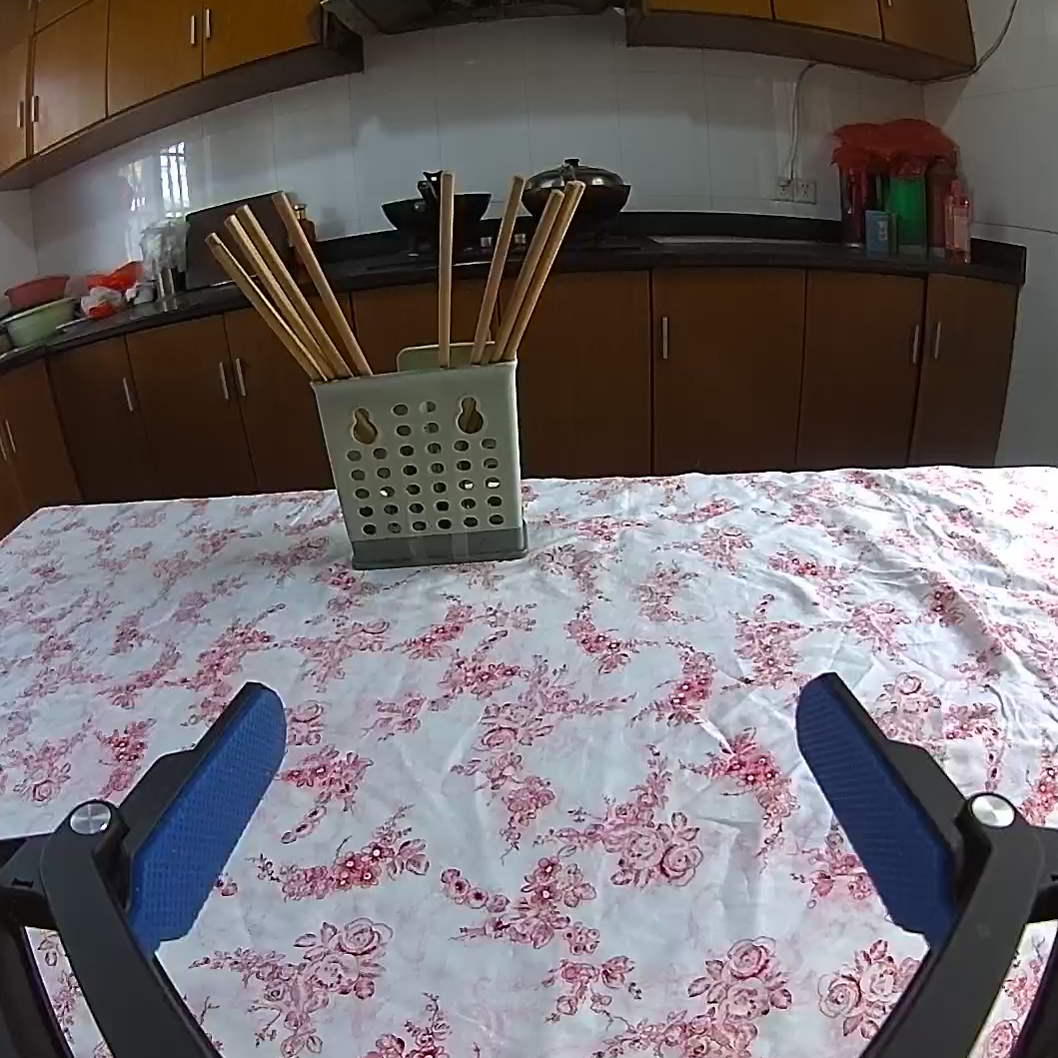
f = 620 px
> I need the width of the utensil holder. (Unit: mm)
Approx. 125 millimeters
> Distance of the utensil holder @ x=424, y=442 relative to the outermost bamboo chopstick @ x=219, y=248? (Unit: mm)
Approx. 178 millimeters
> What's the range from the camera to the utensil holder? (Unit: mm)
Approx. 387 millimeters
